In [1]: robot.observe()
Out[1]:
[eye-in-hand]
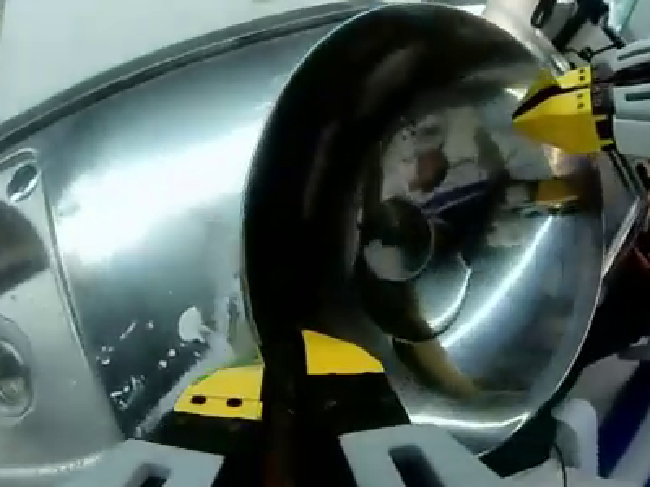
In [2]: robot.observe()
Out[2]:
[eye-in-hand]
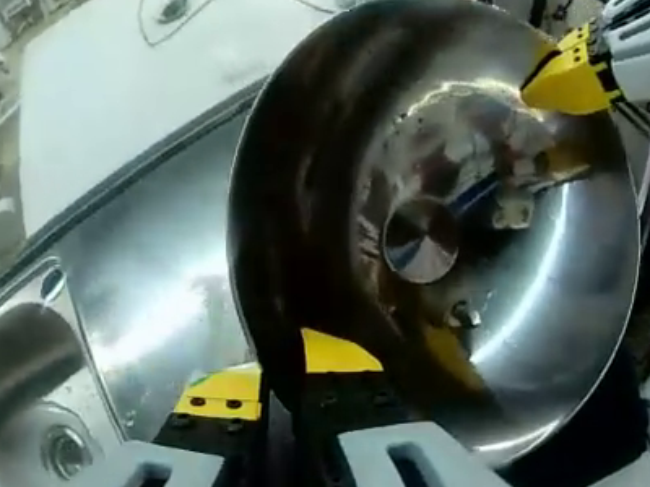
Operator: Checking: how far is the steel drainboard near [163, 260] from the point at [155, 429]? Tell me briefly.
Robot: It comes to 0.149 m.
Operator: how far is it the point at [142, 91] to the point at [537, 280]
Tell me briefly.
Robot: Close to 0.575 m.
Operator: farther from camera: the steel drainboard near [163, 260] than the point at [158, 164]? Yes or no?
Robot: No.
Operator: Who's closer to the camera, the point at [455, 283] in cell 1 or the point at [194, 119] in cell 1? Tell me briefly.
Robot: The nearer one is the point at [455, 283] in cell 1.
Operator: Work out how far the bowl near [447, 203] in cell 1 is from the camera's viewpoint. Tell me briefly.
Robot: Its depth is about 0.196 m.
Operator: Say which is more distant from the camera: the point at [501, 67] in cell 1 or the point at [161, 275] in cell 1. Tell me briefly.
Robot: the point at [161, 275] in cell 1
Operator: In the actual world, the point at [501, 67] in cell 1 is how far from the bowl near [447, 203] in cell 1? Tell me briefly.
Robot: roughly 0.085 m
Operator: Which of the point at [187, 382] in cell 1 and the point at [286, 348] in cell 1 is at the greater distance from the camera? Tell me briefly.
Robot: The point at [187, 382] in cell 1 is the more distant one.
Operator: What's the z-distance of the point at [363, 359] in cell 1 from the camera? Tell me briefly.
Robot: Looks like 0.099 m.
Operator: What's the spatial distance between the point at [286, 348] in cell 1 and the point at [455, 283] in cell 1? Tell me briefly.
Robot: Just about 0.122 m.
